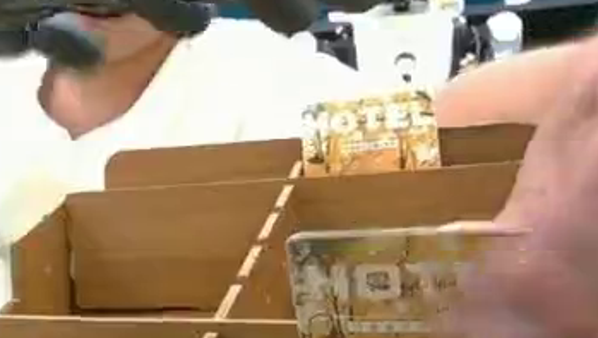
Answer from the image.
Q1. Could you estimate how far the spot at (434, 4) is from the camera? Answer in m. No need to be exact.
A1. 2.18 meters

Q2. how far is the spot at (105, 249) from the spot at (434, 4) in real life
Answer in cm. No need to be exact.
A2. 199 centimeters

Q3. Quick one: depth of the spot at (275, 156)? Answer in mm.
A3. 329 millimeters

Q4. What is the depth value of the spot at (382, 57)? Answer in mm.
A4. 2152 millimeters

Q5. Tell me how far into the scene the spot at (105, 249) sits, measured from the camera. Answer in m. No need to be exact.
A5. 0.30 meters

